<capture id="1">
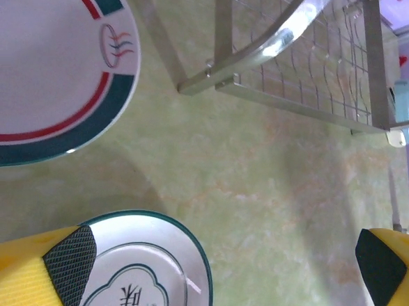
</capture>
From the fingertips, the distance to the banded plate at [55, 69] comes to 8.3 inches.
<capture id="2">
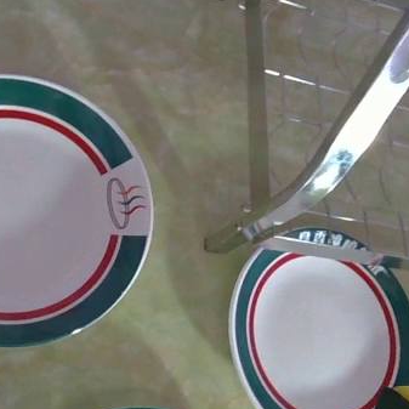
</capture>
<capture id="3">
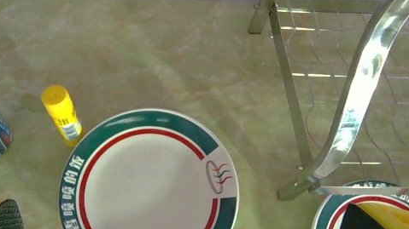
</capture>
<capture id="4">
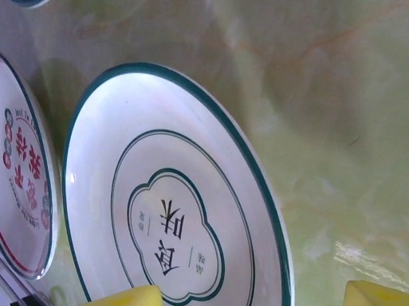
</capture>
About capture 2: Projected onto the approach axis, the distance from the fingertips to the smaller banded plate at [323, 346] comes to 9.1 inches.
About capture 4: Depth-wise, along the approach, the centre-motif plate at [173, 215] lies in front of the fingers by 2.8 inches.
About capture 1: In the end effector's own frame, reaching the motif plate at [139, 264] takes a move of 3.1 inches left, 5.9 inches down and 3.6 inches forward.
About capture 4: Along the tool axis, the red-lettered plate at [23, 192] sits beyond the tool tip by 8.1 inches.
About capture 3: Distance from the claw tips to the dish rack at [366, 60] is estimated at 8.2 inches.
